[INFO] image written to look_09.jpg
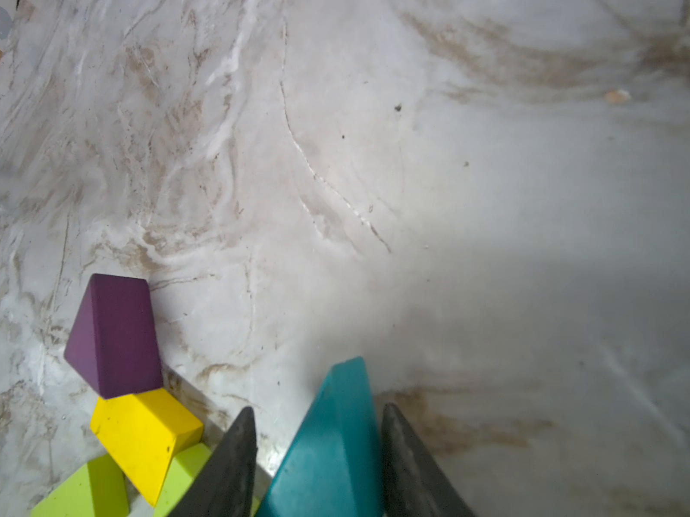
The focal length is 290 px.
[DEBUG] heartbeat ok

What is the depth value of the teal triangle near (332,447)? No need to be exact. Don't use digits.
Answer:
Seventy-six millimetres.
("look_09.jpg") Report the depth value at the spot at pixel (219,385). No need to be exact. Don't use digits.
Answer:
One hundred twenty-eight millimetres.
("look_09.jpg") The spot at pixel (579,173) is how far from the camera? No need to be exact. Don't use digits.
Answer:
Ninety-two millimetres.
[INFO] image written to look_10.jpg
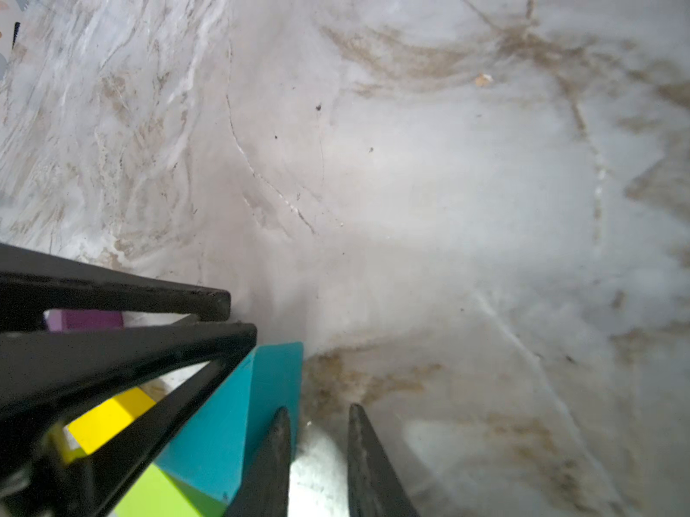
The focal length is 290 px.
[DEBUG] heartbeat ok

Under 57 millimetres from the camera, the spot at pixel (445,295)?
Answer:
No.
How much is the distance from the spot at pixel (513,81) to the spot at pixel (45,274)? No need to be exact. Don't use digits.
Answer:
One hundred fifty-three millimetres.
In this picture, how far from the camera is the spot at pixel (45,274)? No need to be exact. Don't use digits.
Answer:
Seventy-six millimetres.
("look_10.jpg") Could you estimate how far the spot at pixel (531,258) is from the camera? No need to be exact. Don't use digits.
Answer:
Eighty-eight millimetres.
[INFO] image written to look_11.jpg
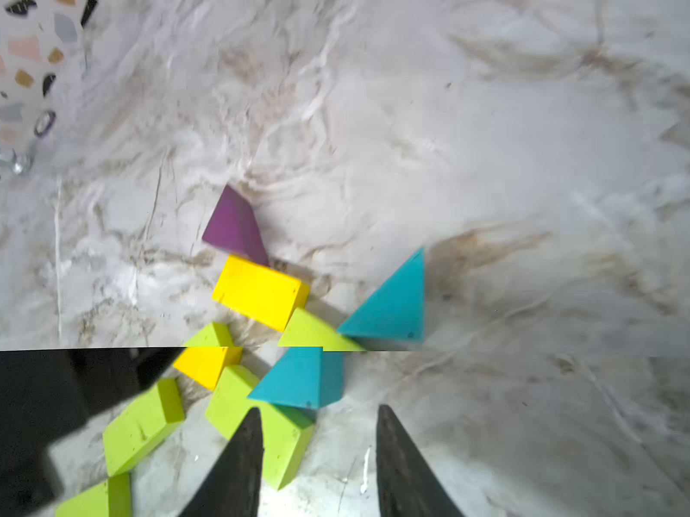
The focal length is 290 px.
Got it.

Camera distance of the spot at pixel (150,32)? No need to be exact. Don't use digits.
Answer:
Three hundred forty-five millimetres.
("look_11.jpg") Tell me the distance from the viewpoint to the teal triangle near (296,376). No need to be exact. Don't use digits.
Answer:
One hundred forty-five millimetres.
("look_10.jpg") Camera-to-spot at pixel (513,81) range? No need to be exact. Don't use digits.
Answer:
Ninety-eight millimetres.
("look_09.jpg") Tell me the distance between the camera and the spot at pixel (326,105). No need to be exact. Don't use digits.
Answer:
One hundred thirty millimetres.
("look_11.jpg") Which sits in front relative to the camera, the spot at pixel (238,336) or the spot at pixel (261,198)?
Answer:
The spot at pixel (238,336).
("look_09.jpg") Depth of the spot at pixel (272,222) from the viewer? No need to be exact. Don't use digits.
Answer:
One hundred thirty-one millimetres.
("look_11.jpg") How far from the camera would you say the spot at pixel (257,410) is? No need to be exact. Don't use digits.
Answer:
Ninety-four millimetres.
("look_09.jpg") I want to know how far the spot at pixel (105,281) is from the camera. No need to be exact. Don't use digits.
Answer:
One hundred thirty-five millimetres.
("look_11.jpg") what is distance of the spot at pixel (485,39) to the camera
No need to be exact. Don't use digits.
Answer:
One hundred ninety-eight millimetres.
